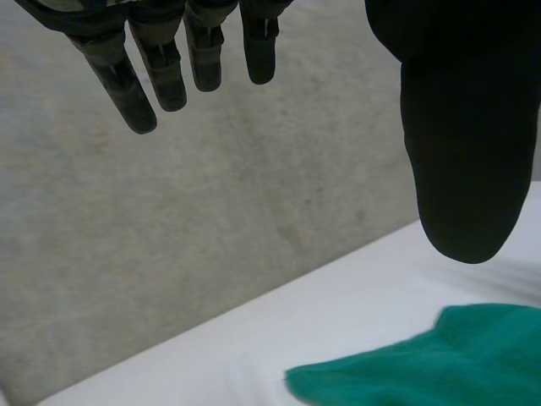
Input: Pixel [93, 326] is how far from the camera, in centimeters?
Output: It's about 62.9 centimeters away.
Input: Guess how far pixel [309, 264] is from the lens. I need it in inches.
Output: 29.9 inches.
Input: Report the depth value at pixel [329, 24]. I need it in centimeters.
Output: The depth is 73.5 centimeters.
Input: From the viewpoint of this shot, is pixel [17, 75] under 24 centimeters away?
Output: Nope
